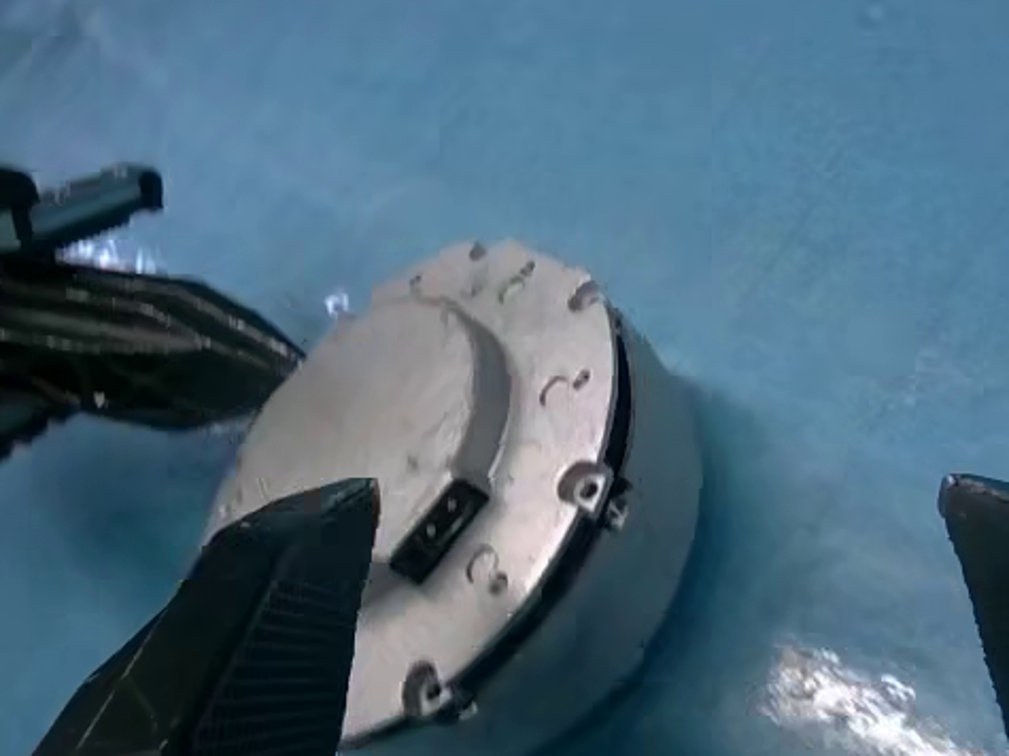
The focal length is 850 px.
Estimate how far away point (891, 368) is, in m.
0.17
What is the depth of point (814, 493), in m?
0.16
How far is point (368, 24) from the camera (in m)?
0.32
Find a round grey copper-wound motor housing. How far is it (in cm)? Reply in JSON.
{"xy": [521, 430], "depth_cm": 13.7}
